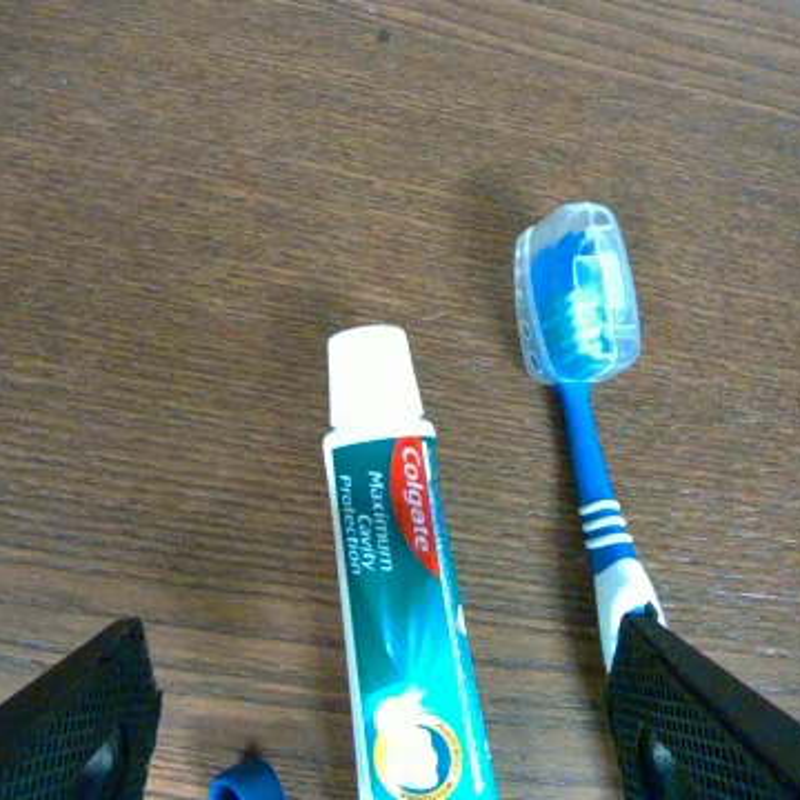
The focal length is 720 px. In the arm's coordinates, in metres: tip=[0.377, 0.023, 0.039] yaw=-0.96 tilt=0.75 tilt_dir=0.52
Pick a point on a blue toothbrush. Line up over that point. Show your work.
Blue toothbrush: pixel (576, 301)
Where the gripper would land: (365, 647)
Error right in the picture ≈ 0.041 m
Error up in the picture ≈ 0.066 m
Picture right, in the arm's axes = (cos(yaw), sin(yaw)) = (cos(-0.96), sin(-0.96)) = (0.574, -0.819)
Picture up, in the arm's axes = (-sin(yaw), cos(yaw)) = (0.819, 0.574)
Move = error right × picture right + error up × picture up = 0.041 × (0.574, -0.819) + 0.066 × (0.819, 0.574) = (0.078, 0.004) m
Goal = tip + move = (0.377, 0.023) + (0.078, 0.004) = (0.455, 0.027) m
Distance to move = √(0.078² + 0.004²) = 0.078 m
Lined up before moving (within 0.02 m)? 0.078 ≥ 0.02, so no
